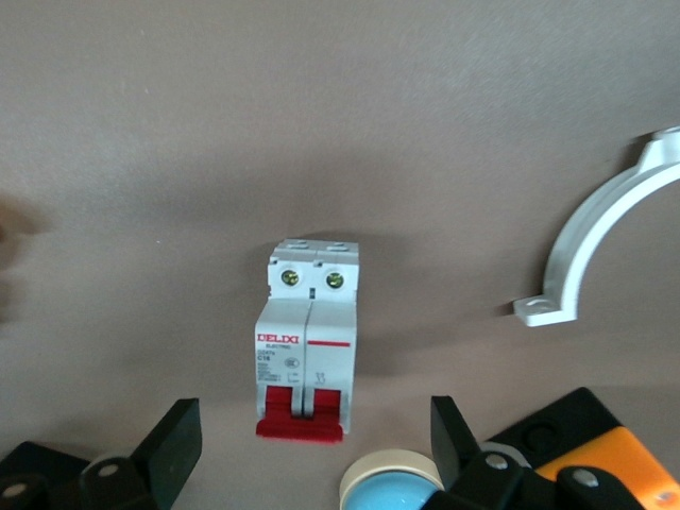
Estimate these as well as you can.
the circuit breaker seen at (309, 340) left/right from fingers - left: 0.1 centimeters
